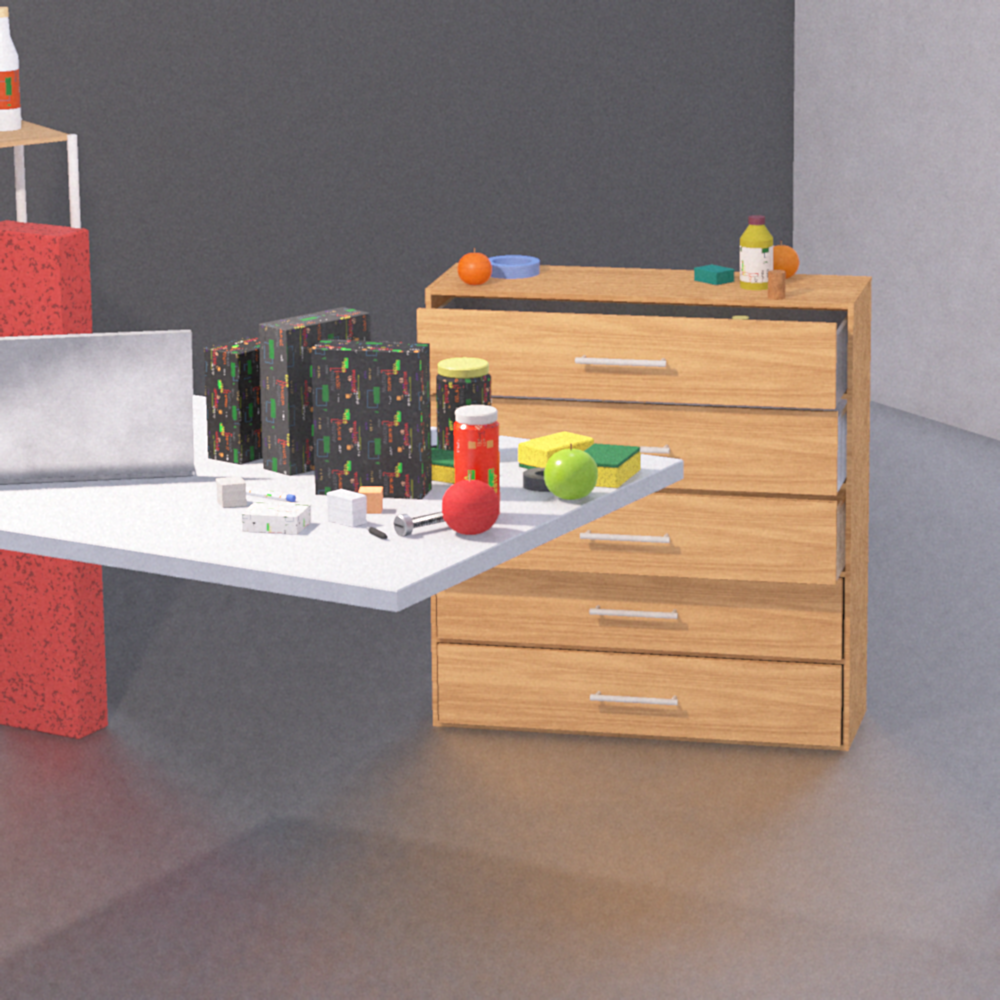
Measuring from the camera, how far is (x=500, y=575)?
7.39m

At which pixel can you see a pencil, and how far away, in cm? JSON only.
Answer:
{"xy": [271, 494], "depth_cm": 553.4}

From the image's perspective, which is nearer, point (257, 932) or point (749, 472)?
point (257, 932)

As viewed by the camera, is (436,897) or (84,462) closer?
(84,462)

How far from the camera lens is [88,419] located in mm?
5610

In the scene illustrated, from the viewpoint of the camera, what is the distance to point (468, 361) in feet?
18.79

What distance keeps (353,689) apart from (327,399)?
2.28 m

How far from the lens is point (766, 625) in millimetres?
7294

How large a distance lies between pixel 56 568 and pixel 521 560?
2.893ft

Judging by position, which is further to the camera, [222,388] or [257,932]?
[257,932]

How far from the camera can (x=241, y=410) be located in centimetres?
571.0

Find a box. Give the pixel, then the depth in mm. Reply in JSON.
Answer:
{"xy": [372, 417], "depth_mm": 5506}

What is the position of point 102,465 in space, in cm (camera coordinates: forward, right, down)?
(564.0, -57.2, -5.0)

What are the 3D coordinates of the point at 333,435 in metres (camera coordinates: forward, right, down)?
(5.525, -0.235, -0.091)

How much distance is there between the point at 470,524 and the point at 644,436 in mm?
1894

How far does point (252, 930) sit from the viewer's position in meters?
6.47

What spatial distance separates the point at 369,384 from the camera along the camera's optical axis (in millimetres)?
5495

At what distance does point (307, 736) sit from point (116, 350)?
2001mm

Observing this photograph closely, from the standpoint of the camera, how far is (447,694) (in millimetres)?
7471
